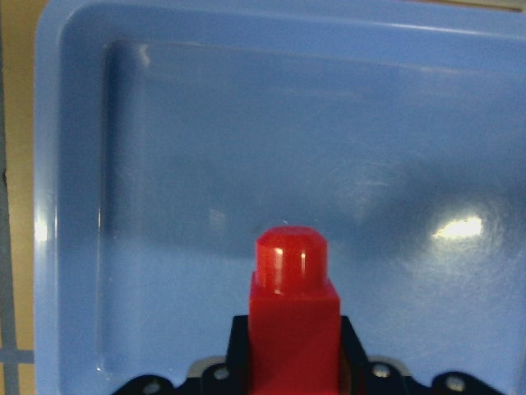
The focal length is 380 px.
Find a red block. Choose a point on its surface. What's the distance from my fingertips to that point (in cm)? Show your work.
Where the fingertips would meet: at (294, 335), depth ≈ 16.0 cm
Red block: at (294, 321), depth ≈ 13.7 cm
Forward = object depth − fingertip depth = 13.7 − 16.0 = -2.3 cm
Right of the fingertips ≈ -0.2 cm
Down from the fingertips ≈ -1.4 cm
Straight-line distance = √(forward² + right² + down²) = √((-2.3)² + (-0.2)² + (-1.4)²) = 2.7 cm
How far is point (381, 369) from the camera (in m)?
0.113
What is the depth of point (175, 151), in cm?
23.0
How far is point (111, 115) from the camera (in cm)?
22.7
